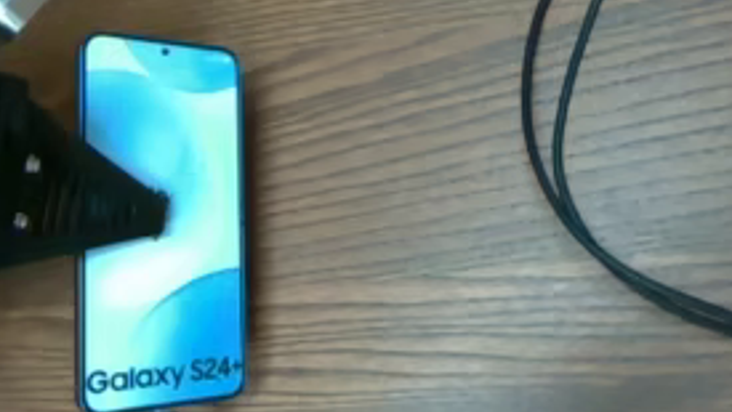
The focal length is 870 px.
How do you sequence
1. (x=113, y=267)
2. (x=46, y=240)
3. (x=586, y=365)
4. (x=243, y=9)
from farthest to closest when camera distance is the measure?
(x=243, y=9)
(x=586, y=365)
(x=113, y=267)
(x=46, y=240)

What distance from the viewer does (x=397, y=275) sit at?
0.41m

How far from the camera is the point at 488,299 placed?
40.0cm

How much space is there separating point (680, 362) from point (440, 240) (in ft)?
0.39

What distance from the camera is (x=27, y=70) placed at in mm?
478

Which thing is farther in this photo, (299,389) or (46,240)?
(299,389)

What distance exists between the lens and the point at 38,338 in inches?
17.82

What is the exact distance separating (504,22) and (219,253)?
175mm

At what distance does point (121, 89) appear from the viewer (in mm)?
365

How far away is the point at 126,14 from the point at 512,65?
21.2 cm

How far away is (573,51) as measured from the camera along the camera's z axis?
0.41 m

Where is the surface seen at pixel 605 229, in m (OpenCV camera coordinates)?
(0.108, 0.011, 0.392)

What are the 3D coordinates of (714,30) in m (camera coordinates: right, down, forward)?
(0.161, -0.081, 0.392)

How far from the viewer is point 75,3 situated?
1.564ft

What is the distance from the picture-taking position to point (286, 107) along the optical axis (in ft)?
1.43

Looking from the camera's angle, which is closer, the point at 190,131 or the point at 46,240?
the point at 46,240

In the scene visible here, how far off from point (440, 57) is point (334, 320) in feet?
0.45

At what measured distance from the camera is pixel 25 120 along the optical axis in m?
0.31

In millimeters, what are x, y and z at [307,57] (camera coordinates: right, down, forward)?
(-30, -76, 438)

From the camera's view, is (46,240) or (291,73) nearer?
(46,240)

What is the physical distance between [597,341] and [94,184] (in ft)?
0.74

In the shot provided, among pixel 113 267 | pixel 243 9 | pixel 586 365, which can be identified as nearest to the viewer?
pixel 113 267

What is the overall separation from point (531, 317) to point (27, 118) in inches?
9.01
